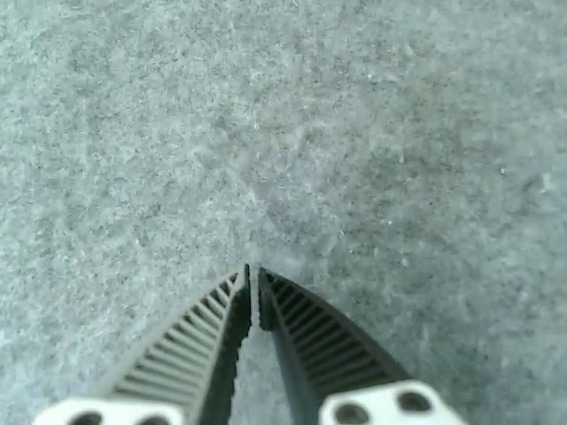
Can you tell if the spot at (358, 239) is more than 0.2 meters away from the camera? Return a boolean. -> false
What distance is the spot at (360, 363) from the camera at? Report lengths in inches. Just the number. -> 3.4
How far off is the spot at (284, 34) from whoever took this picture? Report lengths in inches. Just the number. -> 7.2
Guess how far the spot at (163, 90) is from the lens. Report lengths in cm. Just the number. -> 18.1
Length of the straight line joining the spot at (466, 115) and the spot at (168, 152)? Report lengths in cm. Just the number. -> 12.5
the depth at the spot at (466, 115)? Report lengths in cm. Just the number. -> 16.4
